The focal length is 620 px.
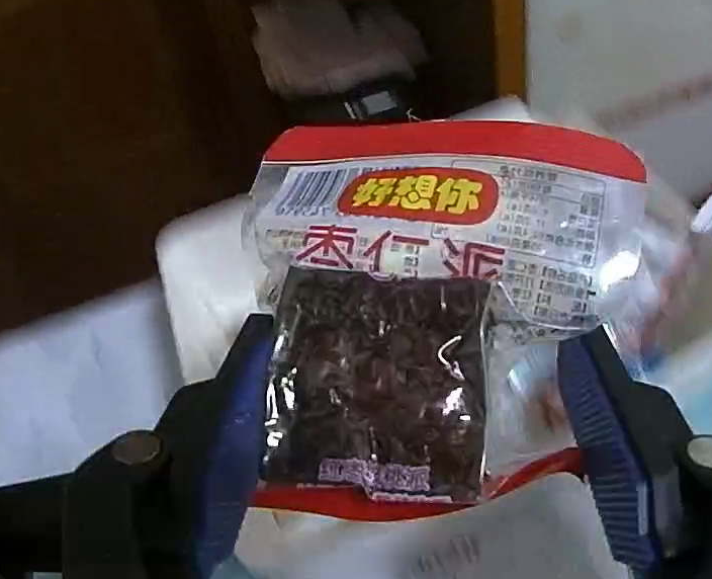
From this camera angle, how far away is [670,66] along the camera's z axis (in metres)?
0.990

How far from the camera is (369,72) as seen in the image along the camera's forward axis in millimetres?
1084

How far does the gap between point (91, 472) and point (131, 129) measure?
151.3 centimetres

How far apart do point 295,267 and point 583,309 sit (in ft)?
0.189

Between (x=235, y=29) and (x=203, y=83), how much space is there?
16.4cm

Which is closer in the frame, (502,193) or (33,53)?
(502,193)

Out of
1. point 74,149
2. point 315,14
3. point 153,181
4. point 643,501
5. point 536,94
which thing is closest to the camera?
point 643,501

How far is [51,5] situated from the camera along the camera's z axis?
115.3 centimetres

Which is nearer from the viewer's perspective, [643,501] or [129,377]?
[643,501]

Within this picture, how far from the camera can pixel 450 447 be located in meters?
0.099

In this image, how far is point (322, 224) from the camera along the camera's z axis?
129 mm

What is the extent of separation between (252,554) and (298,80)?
928mm

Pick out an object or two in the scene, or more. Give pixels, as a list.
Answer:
- clear red-edged snack packet [419,287]

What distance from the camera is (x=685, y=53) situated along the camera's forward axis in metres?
0.983

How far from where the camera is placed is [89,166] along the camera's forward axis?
1467mm

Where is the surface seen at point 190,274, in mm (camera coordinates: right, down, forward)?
(-114, -8, 419)

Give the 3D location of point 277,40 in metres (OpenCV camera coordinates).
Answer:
(-0.160, -0.478, 1.141)

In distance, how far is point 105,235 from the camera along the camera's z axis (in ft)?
5.256
